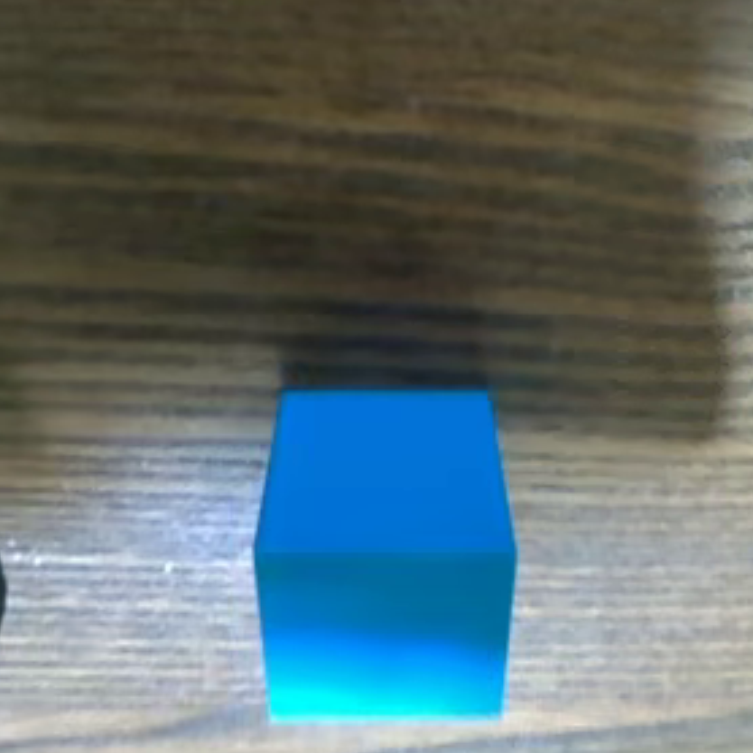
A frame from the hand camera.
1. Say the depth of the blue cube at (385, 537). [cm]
Approximately 8.7 centimeters.
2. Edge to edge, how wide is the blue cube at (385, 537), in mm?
I'd put it at 25 millimeters.
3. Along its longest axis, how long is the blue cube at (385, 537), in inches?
Looks like 1.4 inches.
